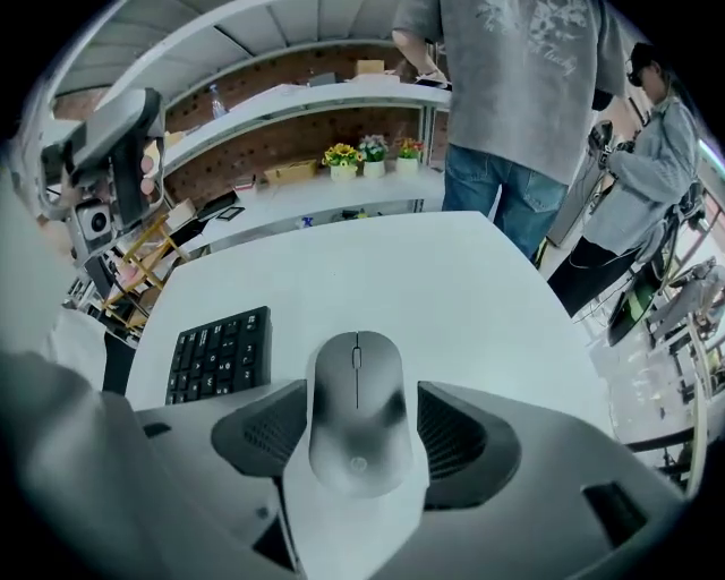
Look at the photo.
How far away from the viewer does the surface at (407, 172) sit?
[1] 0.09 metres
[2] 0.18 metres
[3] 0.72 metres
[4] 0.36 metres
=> [3] 0.72 metres
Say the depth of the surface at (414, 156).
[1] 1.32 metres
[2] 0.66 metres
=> [2] 0.66 metres
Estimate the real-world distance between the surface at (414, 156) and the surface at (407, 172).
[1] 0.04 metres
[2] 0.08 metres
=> [2] 0.08 metres
